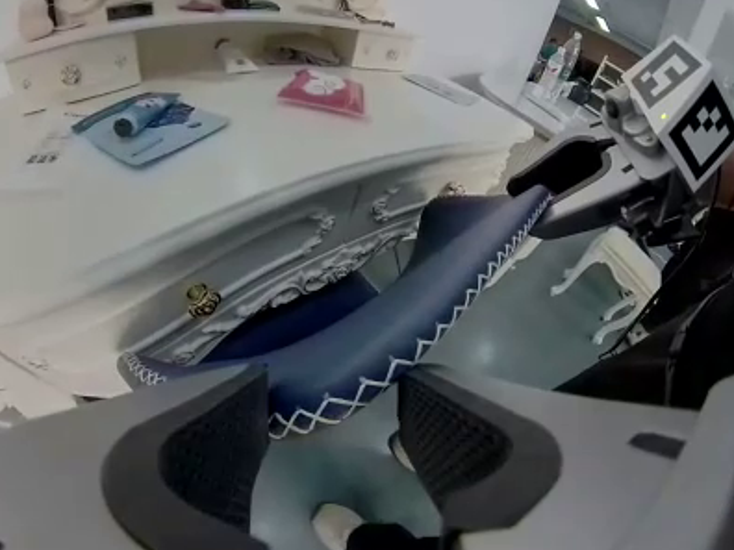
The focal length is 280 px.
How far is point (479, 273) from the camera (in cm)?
11.1
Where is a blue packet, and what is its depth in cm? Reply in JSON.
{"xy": [152, 121], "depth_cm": 24.0}
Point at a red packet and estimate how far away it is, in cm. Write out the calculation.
Position in the image: (323, 89)
Opposite edges: (287, 84), (364, 100)
Span in the image = sqrt((364 - 287)^2 + (100 - 84)^2) = 79 px
Actual span ≈ 9.8 cm
Depth = focal length * actual span / span in the image = 280 * 9.8 / 79 = 34.7 cm
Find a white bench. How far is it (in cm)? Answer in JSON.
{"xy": [113, 225], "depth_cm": 16.2}
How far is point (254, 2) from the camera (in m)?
0.396
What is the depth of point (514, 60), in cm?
112.8
